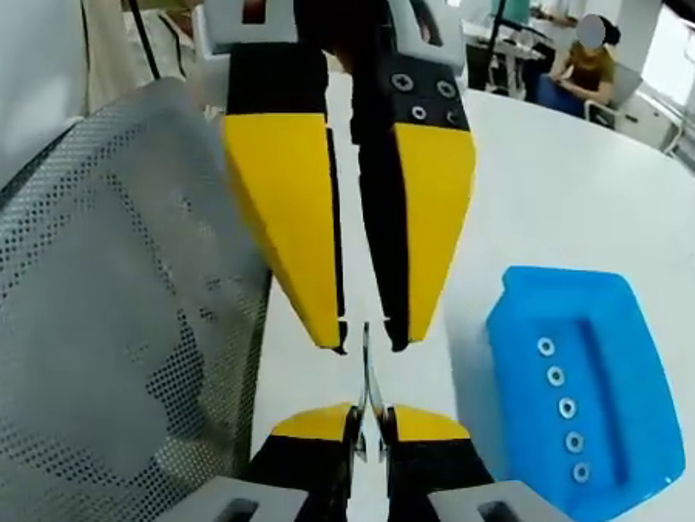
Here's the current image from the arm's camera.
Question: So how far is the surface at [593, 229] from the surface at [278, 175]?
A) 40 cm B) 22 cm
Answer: A

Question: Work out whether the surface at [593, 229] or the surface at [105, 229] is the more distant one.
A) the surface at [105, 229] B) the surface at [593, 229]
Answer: B

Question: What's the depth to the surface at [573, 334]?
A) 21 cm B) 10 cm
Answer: A

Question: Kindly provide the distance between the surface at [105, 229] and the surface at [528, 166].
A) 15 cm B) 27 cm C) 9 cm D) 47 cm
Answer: D

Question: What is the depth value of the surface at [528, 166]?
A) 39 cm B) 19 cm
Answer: A

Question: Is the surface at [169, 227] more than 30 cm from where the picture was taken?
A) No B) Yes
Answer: A

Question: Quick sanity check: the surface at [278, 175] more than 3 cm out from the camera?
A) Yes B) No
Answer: A

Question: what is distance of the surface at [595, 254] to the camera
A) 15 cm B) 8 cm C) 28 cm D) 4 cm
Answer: C

